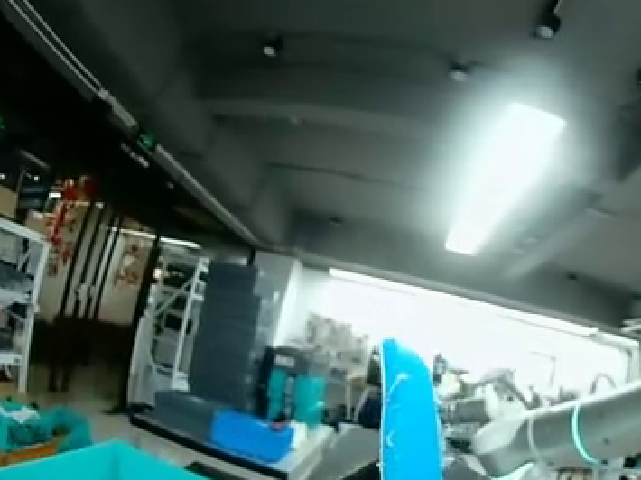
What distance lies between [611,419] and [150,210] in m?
4.672

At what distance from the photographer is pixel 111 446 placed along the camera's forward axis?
2.127 feet

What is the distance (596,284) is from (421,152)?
283.4 cm

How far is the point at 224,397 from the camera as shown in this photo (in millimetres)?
1702

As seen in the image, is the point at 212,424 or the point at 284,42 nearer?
the point at 212,424

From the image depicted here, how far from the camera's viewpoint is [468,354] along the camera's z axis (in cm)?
407.0

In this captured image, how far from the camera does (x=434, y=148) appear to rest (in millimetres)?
2656

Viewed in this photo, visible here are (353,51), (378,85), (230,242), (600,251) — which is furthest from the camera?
(230,242)

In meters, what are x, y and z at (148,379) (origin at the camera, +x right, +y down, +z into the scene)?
(-1.940, 1.362, 3.666)

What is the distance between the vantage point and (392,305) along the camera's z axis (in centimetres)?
449.7

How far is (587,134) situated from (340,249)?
10.272ft

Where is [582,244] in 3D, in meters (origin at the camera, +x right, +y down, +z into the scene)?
(2.398, -0.062, 2.963)

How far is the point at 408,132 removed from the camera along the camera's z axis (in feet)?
8.278

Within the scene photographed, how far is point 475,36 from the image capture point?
173.3 centimetres

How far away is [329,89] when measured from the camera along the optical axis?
8.464 feet

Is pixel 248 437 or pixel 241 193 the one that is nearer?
pixel 248 437

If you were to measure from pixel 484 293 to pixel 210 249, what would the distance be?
11.192ft
